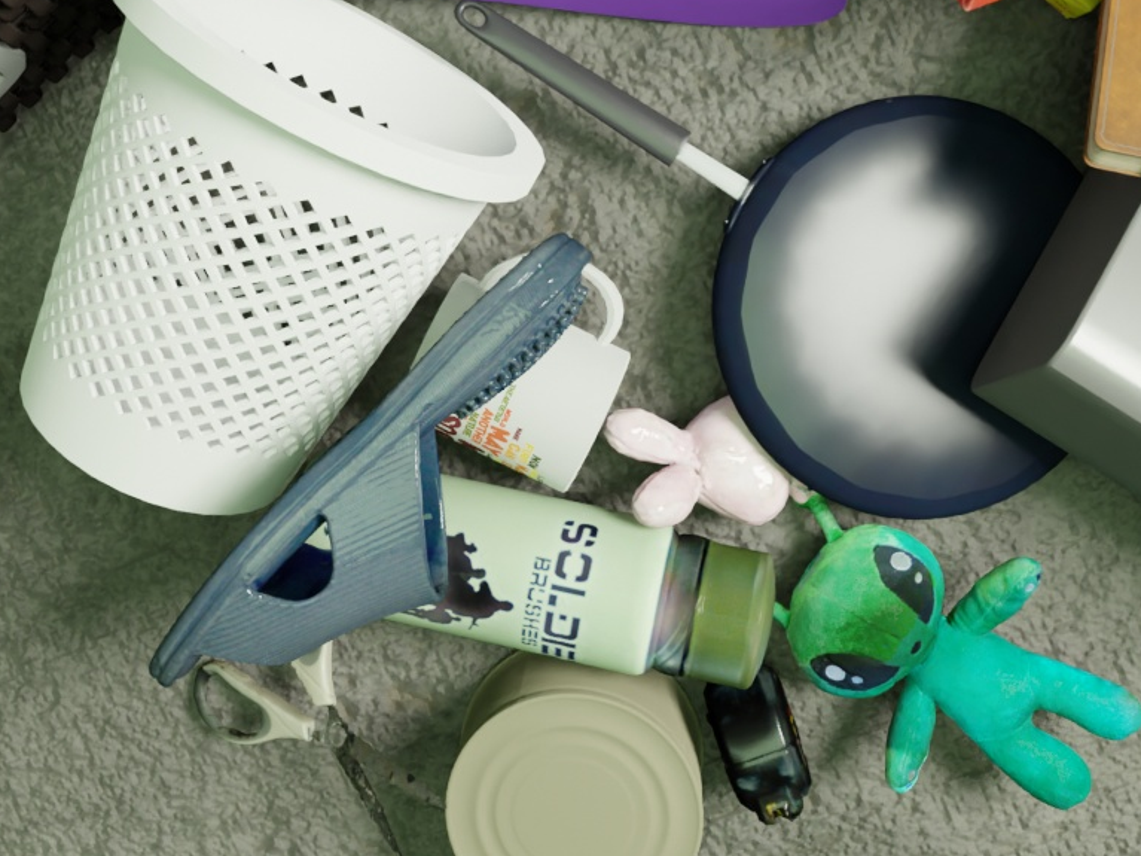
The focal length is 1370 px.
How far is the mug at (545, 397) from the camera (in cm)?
65.3
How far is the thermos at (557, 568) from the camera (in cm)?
66.2
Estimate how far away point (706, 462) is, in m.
0.635
